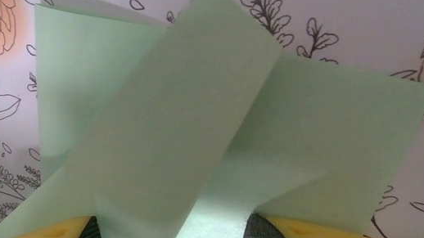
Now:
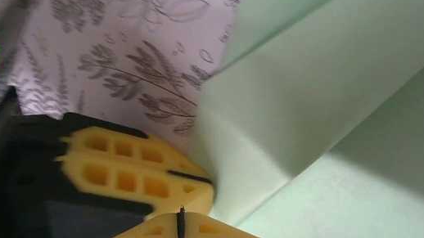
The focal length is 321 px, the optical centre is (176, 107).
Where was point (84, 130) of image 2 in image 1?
moved
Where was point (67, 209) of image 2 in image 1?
out of view
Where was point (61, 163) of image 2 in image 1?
out of view
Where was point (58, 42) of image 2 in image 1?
out of view
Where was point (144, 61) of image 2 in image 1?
out of view
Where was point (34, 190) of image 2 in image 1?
out of view
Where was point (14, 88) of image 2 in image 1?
out of view
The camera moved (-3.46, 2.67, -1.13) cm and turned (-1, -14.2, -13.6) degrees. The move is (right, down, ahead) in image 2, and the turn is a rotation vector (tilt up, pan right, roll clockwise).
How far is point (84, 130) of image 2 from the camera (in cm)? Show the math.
Match in image 1: it moved, so can't triangulate
Estimated depth ≈ 13.4 cm
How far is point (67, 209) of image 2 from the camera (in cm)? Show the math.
Match in image 1: out of view, so can't triangulate
Estimated depth ≈ 10.1 cm
